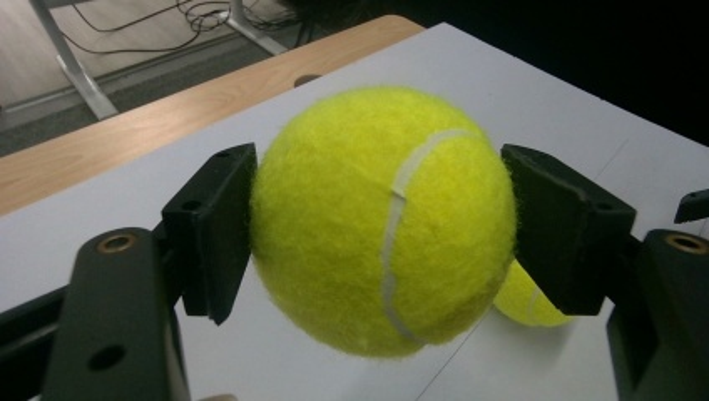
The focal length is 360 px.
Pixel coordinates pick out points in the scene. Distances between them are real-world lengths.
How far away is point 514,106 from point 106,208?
17.01 inches

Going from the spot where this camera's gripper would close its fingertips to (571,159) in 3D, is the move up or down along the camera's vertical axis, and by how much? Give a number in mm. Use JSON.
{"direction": "up", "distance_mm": 39}

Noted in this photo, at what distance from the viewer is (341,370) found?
225 millimetres

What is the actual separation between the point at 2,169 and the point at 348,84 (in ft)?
1.146

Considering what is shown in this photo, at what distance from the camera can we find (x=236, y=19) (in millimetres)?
1844

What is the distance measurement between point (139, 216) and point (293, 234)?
253 mm

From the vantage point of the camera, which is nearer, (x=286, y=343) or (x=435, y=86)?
(x=286, y=343)

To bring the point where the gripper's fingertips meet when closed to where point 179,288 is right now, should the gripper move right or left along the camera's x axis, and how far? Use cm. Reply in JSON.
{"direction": "left", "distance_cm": 4.3}

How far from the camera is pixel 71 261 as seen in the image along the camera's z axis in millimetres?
254

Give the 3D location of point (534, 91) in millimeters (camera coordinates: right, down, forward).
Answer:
(228, -139, 458)

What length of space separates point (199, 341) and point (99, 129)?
276mm

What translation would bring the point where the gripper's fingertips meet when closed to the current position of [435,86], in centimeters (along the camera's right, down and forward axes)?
(9.5, -13.6, 33.7)

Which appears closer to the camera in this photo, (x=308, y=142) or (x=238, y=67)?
(x=308, y=142)

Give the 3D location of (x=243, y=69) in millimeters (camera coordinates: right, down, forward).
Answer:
(-144, -170, 469)

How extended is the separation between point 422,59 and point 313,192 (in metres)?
0.455

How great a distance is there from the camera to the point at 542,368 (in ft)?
0.779

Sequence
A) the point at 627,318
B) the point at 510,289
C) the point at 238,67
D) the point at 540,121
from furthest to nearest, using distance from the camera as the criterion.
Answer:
the point at 238,67 → the point at 540,121 → the point at 510,289 → the point at 627,318

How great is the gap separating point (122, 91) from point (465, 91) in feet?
5.030

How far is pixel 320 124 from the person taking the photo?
0.277 feet

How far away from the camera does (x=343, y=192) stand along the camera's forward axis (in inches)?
3.06

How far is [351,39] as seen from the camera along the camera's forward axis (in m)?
0.550

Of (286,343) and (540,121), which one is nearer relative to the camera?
(286,343)

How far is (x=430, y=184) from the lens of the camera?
76 mm

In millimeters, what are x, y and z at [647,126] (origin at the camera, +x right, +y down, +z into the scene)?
(352, -89, 431)

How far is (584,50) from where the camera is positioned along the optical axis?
0.975 meters

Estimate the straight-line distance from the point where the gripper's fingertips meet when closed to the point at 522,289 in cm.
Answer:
16.0

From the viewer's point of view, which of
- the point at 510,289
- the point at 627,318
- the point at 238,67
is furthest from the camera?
the point at 238,67
